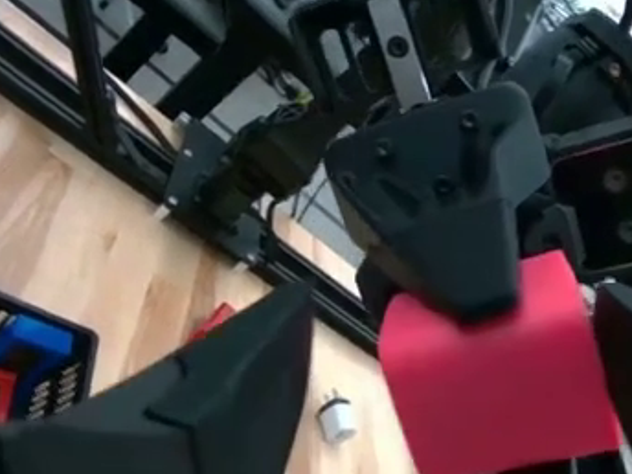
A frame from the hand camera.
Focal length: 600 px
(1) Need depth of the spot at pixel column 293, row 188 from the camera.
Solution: 25.2 inches
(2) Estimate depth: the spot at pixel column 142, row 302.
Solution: 21.8 inches
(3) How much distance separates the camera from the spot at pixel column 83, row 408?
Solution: 2.6 inches
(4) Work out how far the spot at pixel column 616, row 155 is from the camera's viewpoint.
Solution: 7.3 inches
